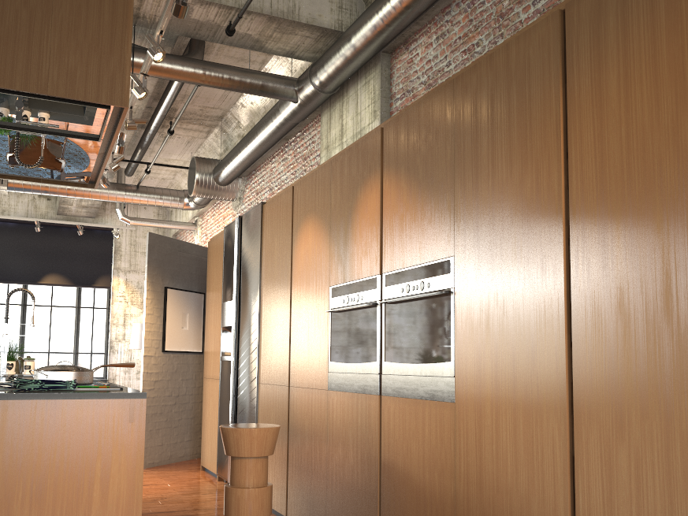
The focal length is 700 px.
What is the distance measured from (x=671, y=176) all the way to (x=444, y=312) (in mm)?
1598

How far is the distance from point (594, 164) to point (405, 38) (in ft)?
13.0

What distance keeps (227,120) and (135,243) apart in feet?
21.0

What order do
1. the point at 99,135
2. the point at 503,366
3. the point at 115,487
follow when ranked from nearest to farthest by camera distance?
1. the point at 115,487
2. the point at 503,366
3. the point at 99,135

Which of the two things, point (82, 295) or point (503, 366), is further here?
point (82, 295)

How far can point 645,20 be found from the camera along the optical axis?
272cm

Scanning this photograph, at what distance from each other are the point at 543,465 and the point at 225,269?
5.84m

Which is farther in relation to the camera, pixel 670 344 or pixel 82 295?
pixel 82 295

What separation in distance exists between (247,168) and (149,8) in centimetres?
380

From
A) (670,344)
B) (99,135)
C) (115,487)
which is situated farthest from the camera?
(99,135)

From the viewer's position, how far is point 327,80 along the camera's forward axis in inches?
279

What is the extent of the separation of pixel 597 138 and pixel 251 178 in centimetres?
846

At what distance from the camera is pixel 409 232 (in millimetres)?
4306

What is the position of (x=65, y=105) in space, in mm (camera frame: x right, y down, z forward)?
(-1241, -680, 3171)

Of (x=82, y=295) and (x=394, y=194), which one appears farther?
(x=82, y=295)

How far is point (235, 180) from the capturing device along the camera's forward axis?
11292 millimetres

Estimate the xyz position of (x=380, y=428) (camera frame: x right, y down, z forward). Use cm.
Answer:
(24, 111, 449)

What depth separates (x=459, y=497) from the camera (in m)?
3.59

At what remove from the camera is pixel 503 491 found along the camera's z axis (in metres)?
3.26

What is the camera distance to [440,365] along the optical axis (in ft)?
12.7

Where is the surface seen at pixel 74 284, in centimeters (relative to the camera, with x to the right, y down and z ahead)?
(-604, 61, 1571)

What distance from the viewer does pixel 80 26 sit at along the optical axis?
3106mm

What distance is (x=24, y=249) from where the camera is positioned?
15.5 meters
